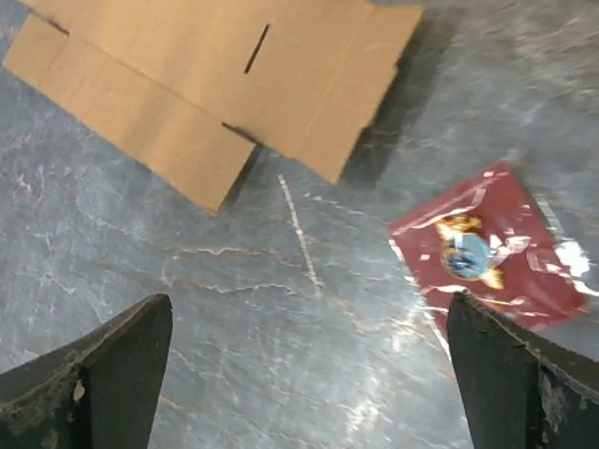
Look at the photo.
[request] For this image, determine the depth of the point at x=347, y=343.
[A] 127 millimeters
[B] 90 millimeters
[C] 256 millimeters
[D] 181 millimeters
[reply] [C] 256 millimeters
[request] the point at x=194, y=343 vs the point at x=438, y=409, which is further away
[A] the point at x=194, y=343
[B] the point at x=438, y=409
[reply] [A] the point at x=194, y=343
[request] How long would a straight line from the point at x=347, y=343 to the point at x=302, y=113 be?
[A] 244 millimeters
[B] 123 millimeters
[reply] [B] 123 millimeters
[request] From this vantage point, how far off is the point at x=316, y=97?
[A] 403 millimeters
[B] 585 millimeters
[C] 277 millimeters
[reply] [C] 277 millimeters
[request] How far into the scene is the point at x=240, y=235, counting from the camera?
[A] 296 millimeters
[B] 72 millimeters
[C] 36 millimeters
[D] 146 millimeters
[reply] [A] 296 millimeters
